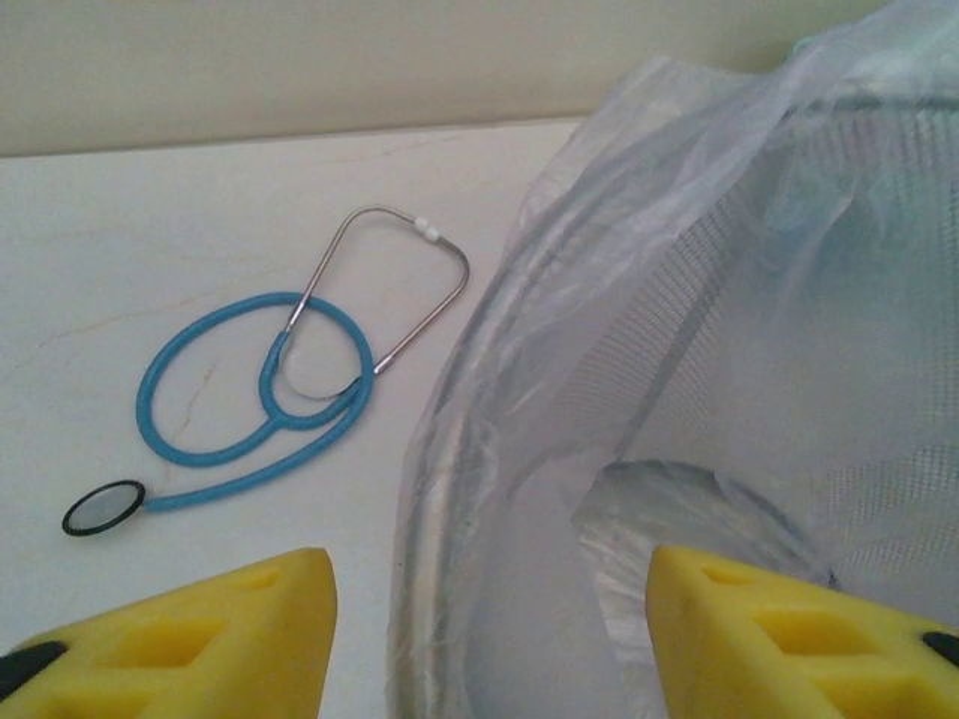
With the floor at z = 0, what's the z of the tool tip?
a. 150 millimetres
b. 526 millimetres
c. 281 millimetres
c.
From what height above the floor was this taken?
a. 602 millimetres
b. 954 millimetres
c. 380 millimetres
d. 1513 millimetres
c.
